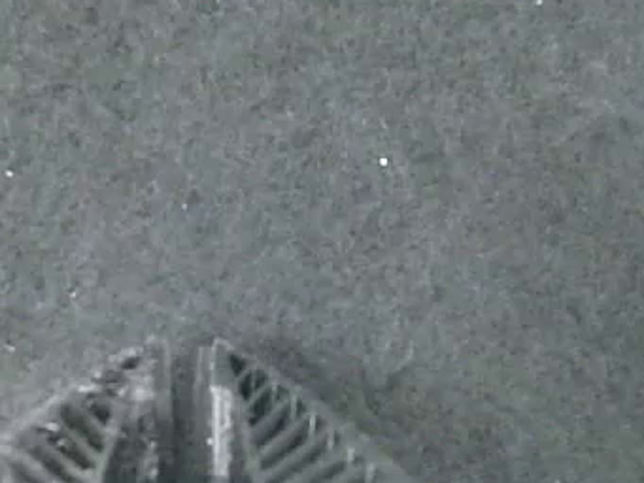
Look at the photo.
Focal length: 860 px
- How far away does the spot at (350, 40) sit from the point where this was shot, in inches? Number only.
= 5.6
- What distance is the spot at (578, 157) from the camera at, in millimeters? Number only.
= 154
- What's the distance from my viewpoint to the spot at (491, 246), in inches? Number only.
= 5.9
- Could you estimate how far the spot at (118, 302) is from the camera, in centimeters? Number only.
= 13.1
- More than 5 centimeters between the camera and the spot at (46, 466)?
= Yes.
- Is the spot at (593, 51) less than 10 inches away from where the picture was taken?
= Yes.
